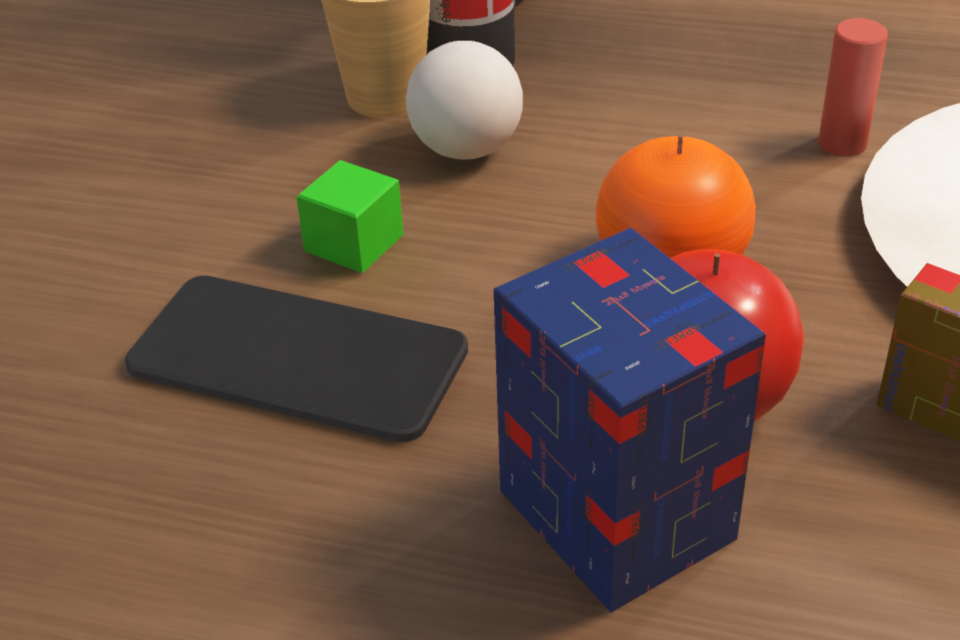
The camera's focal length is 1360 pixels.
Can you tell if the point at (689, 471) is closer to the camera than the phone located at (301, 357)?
yes
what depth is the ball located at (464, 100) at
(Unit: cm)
The ball located at (464, 100) sits about 74.1 centimetres away.
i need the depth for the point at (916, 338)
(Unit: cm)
58.8 centimetres or so.
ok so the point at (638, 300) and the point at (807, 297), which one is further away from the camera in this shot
The point at (807, 297) is further.
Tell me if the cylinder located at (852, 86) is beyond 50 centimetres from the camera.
yes
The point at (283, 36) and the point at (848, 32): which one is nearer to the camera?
The point at (848, 32) is nearer the lens.
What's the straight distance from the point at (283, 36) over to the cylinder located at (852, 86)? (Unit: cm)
Roughly 37.6 centimetres in a straight line.
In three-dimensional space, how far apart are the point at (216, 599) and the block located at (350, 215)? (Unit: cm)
Somewhere around 21.8 centimetres.
